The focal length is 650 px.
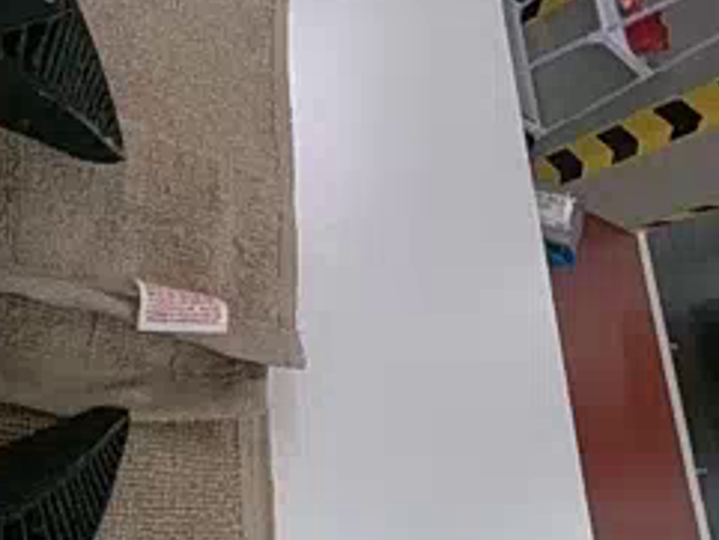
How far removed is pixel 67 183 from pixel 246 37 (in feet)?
0.380

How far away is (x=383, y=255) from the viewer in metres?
0.303

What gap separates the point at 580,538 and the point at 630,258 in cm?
262.7

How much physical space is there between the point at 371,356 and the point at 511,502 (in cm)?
11.1

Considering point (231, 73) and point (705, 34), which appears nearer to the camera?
point (231, 73)

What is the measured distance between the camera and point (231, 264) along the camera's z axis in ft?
0.778

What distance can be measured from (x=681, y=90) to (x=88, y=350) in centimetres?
212.1

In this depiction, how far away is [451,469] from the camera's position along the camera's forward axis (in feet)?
0.960

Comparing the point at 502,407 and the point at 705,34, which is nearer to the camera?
the point at 502,407

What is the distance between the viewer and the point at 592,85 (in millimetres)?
2129

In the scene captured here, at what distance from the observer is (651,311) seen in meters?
2.758

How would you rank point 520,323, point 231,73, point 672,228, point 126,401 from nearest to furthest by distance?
point 126,401
point 231,73
point 520,323
point 672,228

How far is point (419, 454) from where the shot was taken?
0.281 metres

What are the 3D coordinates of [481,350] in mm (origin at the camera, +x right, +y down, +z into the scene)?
(63, 42, 335)

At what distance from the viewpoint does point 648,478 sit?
7.535ft

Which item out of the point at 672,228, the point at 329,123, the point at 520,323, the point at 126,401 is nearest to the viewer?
the point at 126,401

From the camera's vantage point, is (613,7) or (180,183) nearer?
(180,183)

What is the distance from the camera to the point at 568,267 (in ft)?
6.992

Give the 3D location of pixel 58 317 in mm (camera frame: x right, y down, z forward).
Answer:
(-85, 13, 182)

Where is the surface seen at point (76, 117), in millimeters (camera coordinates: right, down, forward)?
(-72, -39, 165)

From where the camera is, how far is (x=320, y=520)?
0.234m

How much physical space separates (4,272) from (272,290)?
96 mm

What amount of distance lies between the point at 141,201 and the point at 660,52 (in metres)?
2.133
